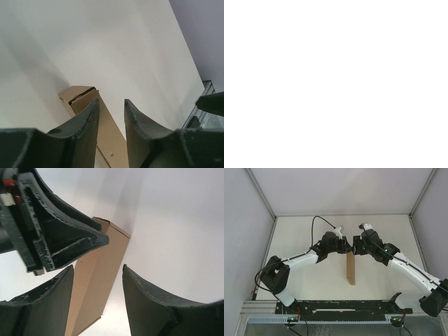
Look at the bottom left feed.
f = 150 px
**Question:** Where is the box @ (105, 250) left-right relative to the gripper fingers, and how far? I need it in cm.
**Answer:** 1.2 centimetres right

